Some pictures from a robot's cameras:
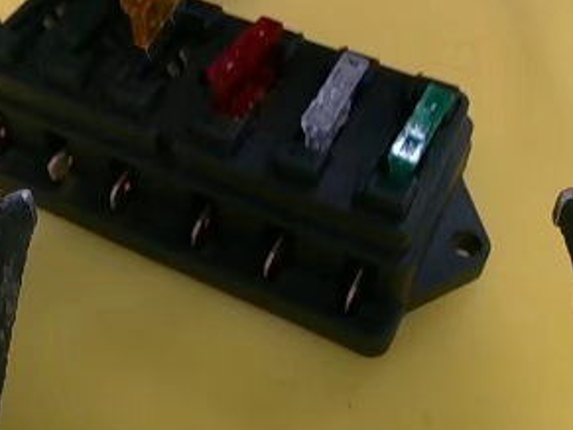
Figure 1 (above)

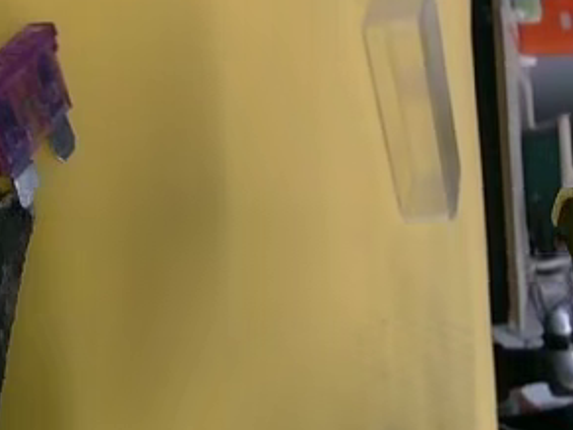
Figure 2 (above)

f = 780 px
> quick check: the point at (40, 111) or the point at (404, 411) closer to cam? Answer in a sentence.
In this photo, of the point at (40, 111) and the point at (404, 411), the one closer to the camera is the point at (40, 111).
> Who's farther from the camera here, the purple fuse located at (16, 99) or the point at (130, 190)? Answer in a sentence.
Of the two, the purple fuse located at (16, 99) and the point at (130, 190), the farther is the point at (130, 190).
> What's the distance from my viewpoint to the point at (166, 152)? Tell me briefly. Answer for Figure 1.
The depth at the point at (166, 152) is 14.0 centimetres.
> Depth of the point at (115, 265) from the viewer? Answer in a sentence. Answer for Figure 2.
Along the camera's viewing axis, the point at (115, 265) is 11.7 centimetres out.
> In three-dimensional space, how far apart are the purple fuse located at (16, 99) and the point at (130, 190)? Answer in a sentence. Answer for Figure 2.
The distance separating the purple fuse located at (16, 99) and the point at (130, 190) is roughly 3.2 centimetres.
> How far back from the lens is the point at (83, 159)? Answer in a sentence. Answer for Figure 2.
The point at (83, 159) lies at roughly 11.0 centimetres from the camera.
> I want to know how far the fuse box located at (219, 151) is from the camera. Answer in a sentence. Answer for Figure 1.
The z-distance from the camera to the fuse box located at (219, 151) is 13.5 centimetres.
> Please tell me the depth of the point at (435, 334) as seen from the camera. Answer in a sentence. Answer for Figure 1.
The distance between the lens and the point at (435, 334) is 15.1 centimetres.
